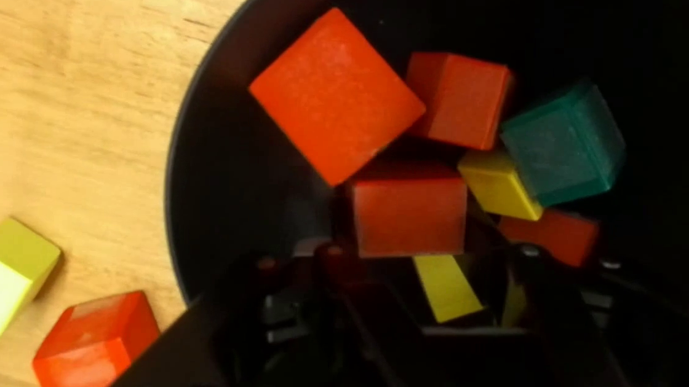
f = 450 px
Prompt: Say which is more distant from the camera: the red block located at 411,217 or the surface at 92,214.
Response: The surface at 92,214

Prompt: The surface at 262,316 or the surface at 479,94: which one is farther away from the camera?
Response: The surface at 479,94

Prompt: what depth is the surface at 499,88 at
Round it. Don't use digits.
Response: Fifteen centimetres

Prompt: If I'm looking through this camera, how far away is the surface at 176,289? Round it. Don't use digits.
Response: Twenty-one centimetres

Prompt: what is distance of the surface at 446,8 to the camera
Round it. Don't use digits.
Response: Sixteen centimetres

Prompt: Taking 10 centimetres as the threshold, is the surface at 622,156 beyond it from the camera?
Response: Yes

